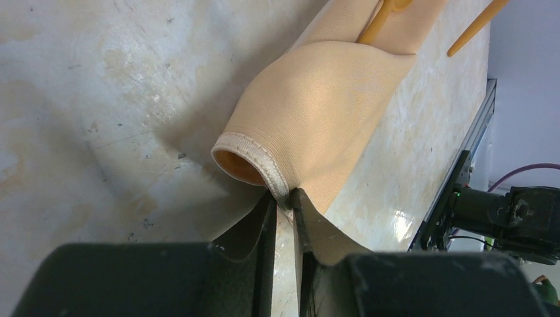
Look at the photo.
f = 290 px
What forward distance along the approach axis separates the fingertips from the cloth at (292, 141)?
0.7 centimeters
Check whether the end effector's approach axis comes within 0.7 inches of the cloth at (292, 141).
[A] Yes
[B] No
[B] No
